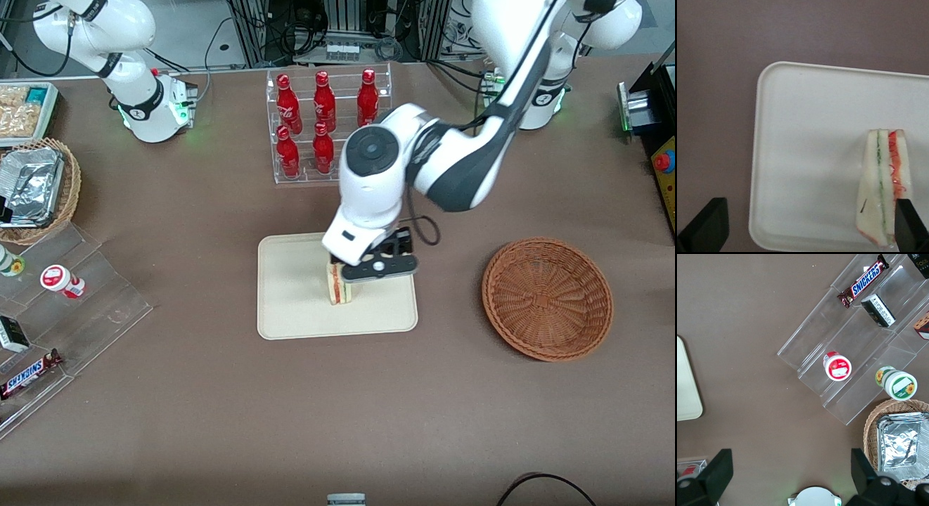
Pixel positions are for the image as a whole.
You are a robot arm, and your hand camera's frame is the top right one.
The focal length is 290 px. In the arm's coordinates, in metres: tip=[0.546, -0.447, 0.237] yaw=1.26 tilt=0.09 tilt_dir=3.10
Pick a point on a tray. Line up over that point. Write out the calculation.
Tray: pixel (819, 151)
Where the gripper would land: (829, 136)
Error right in the image ≈ -0.014 m
Error up in the image ≈ -0.021 m
Image right, in the arm's axes = (cos(yaw), sin(yaw)) = (cos(1.26), sin(1.26)) = (0.306, 0.952)
Image up, in the arm's axes = (-sin(yaw), cos(yaw)) = (-0.952, 0.306)
Move = error right × image right + error up × image up = -0.014 × (0.306, 0.952) + (-0.021) × (-0.952, 0.306) = (0.016, -0.020) m
Target = tip + move = (0.546, -0.447) + (0.016, -0.020) = (0.562, -0.467) m
Distance to move = √(0.016² + (-0.020)²) = 0.026 m
Lined up to begin with (within 0.02 m)? 0.026 ≥ 0.02, so no
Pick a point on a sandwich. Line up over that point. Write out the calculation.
Sandwich: pixel (885, 184)
Where the gripper would land: (829, 136)
Error right in the image ≈ 0.071 m
Error up in the image ≈ -0.055 m
Image right, in the arm's axes = (cos(yaw), sin(yaw)) = (cos(1.26), sin(1.26)) = (0.306, 0.952)
Image up, in the arm's axes = (-sin(yaw), cos(yaw)) = (-0.952, 0.306)
Move = error right × image right + error up × image up = 0.071 × (0.306, 0.952) + (-0.055) × (-0.952, 0.306) = (0.074, 0.051) m
Target = tip + move = (0.546, -0.447) + (0.074, 0.051) = (0.620, -0.396) m
Distance to move = √(0.074² + 0.051²) = 0.090 m
Lined up to begin with (within 0.02 m)? 0.090 ≥ 0.02, so no
